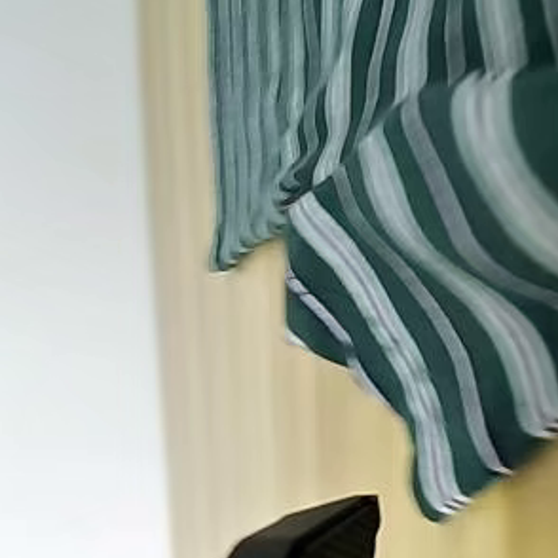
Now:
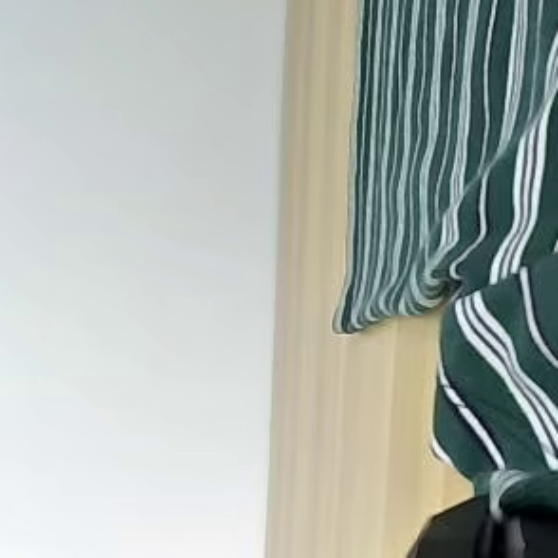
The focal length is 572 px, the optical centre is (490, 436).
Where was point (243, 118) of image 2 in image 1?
[63, 55]
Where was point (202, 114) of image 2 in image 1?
[15, 52]
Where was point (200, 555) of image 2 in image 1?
[69, 521]
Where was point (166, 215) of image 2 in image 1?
out of view
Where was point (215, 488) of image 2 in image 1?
[77, 451]
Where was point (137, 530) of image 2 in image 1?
out of view
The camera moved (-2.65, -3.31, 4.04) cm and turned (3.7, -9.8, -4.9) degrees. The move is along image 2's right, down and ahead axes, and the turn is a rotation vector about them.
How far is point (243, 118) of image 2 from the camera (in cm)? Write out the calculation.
Match in image 1: (63, 55)
Lens distortion: small
With the camera's turn undone = (63, 55) rotated by (-3.7, 9.8, 4.9) degrees = (239, 113)
Parallax in y = 113 - 118 = -5 px, too small to triangulate
Estimated depth ≈ 59.0 cm
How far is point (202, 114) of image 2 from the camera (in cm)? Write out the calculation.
Match in image 1: (15, 52)
Lens distortion: small
With the camera's turn undone = (15, 52) rotated by (-3.7, 9.8, 4.9) degrees = (202, 111)
Parallax in y = 111 - 114 = -3 px, too small to triangulate
Estimated depth ≈ 57.3 cm
